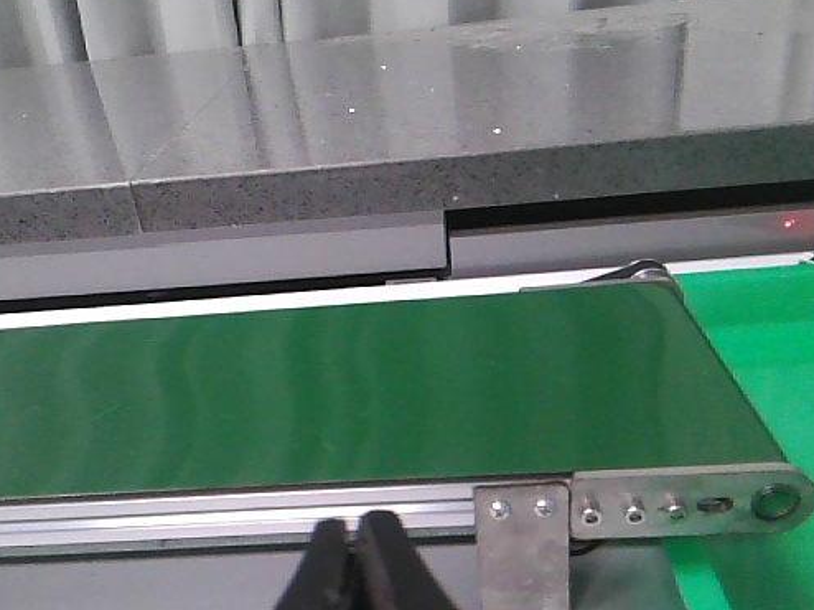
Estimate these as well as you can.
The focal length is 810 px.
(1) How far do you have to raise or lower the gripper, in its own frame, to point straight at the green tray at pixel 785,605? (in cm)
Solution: down 13
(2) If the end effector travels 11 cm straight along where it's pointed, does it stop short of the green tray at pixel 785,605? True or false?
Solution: True.
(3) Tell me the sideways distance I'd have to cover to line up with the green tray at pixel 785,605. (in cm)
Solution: right 16
